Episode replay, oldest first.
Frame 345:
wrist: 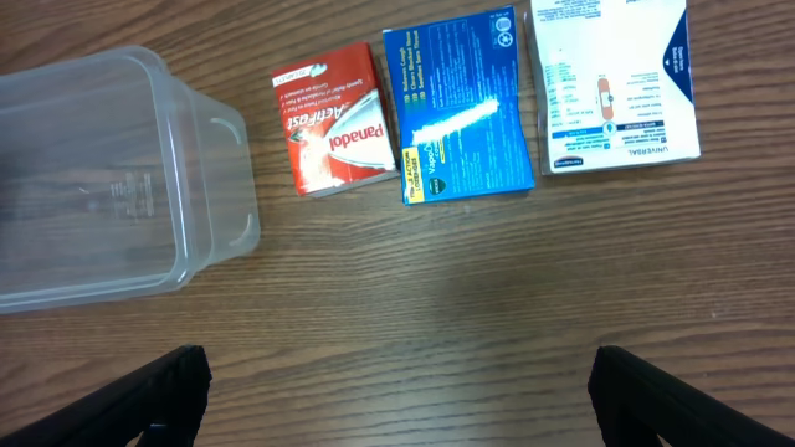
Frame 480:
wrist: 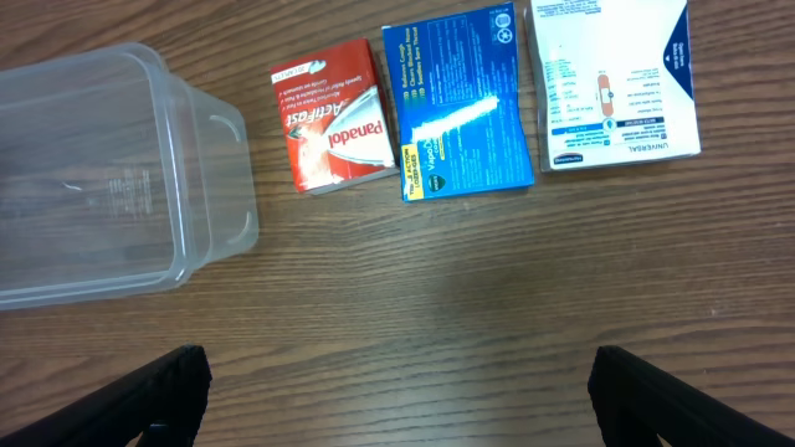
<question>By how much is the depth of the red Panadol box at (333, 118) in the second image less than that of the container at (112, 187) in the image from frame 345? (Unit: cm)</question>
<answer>7.1</answer>
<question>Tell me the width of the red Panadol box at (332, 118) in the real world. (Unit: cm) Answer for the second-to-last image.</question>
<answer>7.1</answer>
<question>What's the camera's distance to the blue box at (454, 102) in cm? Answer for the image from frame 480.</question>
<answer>24.6</answer>
